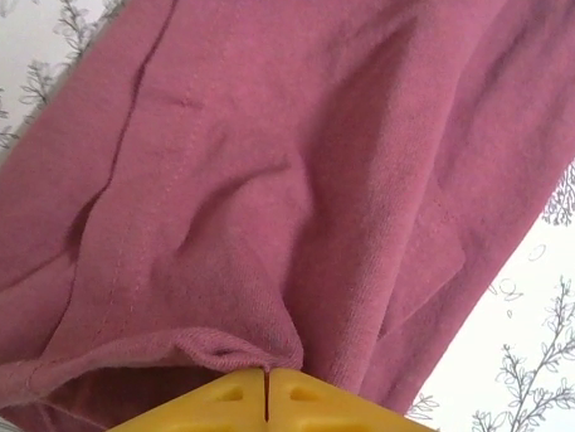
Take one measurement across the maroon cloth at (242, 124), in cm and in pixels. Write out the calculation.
True size ~ 15.5 cm
Edge pixels: (117, 21), (469, 310)
Apparent size = sqrt((469 - 117)**2 + (310 - 21)**2) = 455 px
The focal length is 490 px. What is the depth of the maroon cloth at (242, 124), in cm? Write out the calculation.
Distance = focal length * true size / apparent size = 490 * 15.5 / 455 = 16.7 cm
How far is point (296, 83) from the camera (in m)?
0.165
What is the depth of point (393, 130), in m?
0.145
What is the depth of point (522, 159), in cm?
16.9
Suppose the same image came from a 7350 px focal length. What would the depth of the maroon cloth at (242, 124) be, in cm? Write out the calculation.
Distance = focal length * true size / apparent size = 7350 * 15.5 / 455 = 250.4 cm
